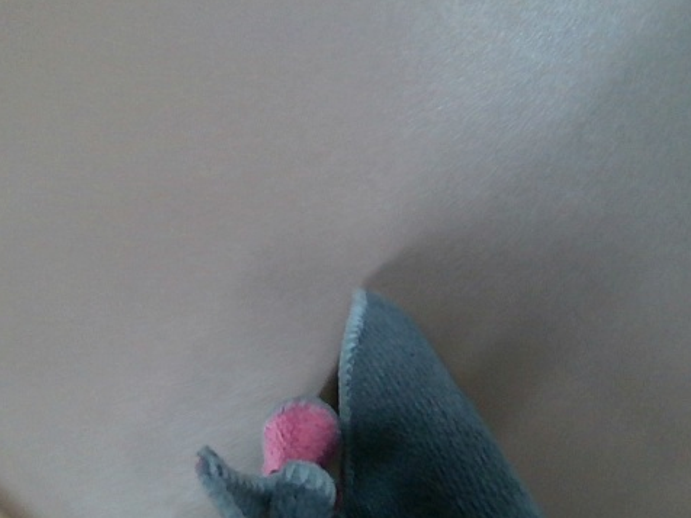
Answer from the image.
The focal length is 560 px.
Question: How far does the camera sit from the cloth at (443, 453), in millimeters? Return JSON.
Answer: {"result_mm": 167}

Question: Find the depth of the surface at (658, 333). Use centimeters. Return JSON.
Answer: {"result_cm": 18.3}

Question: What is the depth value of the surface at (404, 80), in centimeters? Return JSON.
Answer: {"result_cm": 19.2}

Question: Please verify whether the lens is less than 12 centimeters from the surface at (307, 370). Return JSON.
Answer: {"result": false}

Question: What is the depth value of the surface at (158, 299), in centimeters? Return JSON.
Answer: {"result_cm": 21.8}

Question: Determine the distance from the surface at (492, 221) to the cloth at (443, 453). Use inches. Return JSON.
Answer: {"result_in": 3.1}

